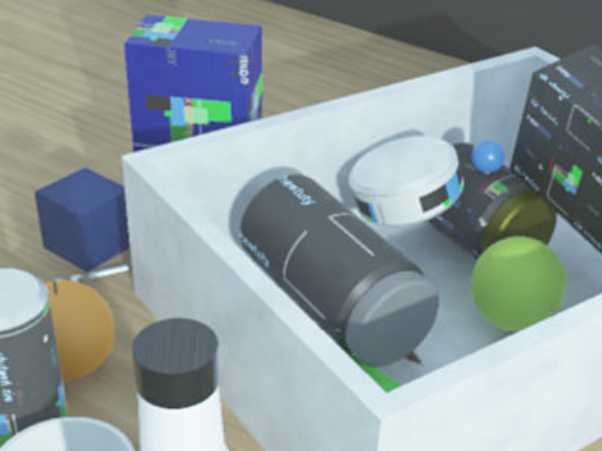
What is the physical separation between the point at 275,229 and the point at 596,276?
0.921 ft

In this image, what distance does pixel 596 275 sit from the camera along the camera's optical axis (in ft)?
2.499

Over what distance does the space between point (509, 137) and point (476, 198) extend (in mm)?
161

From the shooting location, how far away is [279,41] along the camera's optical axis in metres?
1.145

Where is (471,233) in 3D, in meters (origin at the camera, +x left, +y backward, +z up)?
(-0.133, -0.734, -0.006)

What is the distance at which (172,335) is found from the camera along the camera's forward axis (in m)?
0.336

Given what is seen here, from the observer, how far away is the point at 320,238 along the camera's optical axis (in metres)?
0.632

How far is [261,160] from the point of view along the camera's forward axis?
28.28 inches

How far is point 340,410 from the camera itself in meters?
0.491

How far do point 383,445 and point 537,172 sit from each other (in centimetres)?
32.0

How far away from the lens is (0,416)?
1.720 feet

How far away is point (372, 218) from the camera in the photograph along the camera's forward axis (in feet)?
2.360

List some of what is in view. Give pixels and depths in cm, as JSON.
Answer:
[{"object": "can", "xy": [406, 182], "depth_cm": 69.6}, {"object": "ball", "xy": [488, 156], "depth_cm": 72.8}]

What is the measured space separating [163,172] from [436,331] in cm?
23.0

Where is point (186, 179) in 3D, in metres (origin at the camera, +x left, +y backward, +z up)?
(0.082, -0.688, 0.033)
